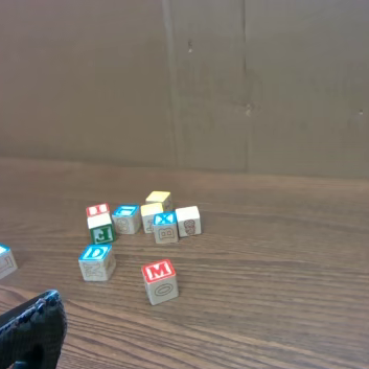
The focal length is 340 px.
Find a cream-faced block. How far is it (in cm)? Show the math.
Pixel: (188, 220)
Edges: (187, 207), (191, 235)
Apparent size = sqrt((191 - 187)^2 + (235 - 207)^2) = 28 px
Actual size ≈ 3.9 cm
Depth = focal length * actual size / apparent size = 340 * 3.9 / 28 = 47.4 cm
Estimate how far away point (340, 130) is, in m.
0.57
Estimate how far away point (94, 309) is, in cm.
35.3
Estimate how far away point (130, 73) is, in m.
0.65
